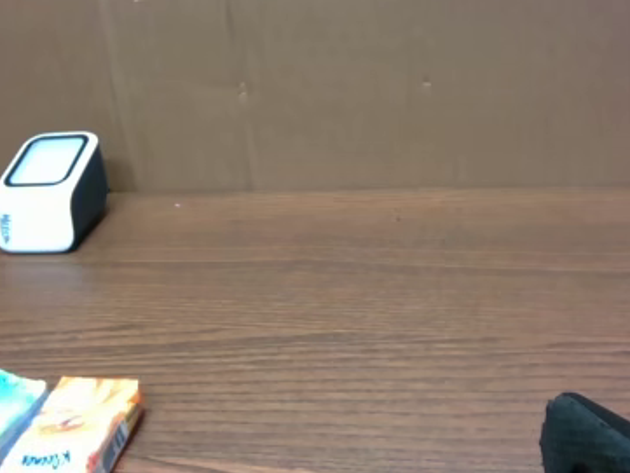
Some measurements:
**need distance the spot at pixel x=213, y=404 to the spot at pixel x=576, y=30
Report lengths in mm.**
464

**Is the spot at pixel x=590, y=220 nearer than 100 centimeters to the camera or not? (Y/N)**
Y

